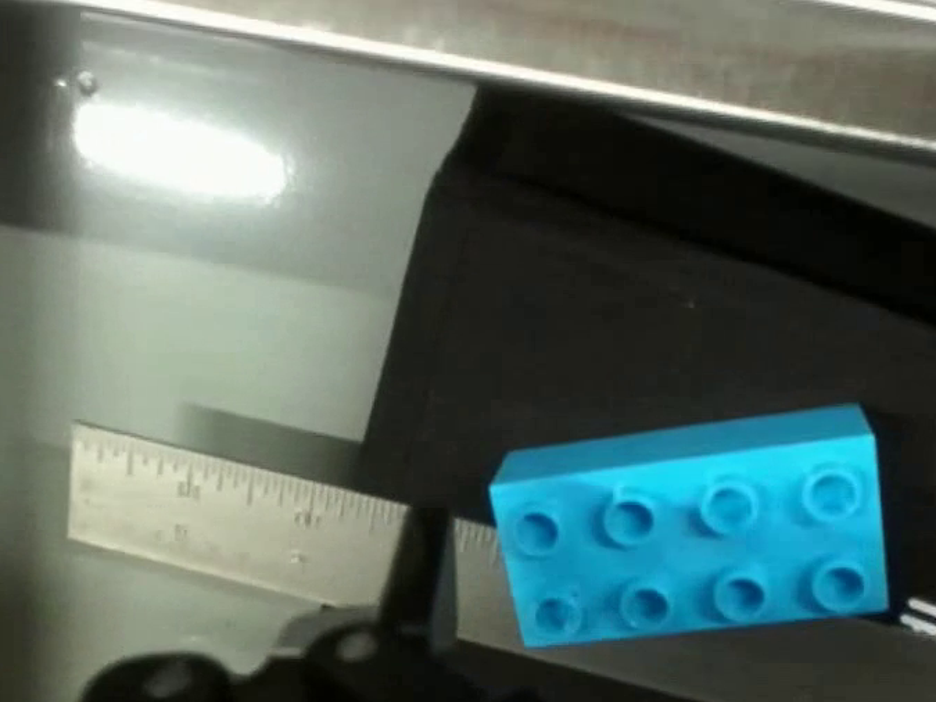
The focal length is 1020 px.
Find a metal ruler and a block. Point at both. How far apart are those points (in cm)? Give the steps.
Metal ruler: pixel (863, 681), depth ≈ 24.6 cm
Block: pixel (685, 529), depth ≈ 21.0 cm
Gap across the image ≈ 6.1 cm
Depth gap = 24.6 - 21.0 = 3.6 cm
Total distance = √(gap across the image² + depth gap²) = √(6.1² + 3.6²) = 7.1 cm
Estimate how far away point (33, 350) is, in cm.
25.3
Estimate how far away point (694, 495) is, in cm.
20.8
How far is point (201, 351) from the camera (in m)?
0.25
